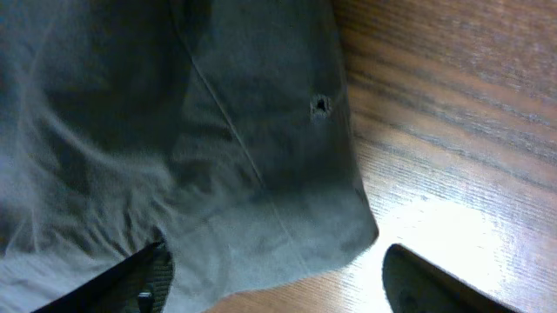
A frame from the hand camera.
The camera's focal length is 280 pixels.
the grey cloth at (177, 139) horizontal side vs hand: left
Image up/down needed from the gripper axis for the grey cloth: up
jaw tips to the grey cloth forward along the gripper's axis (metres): 0.019
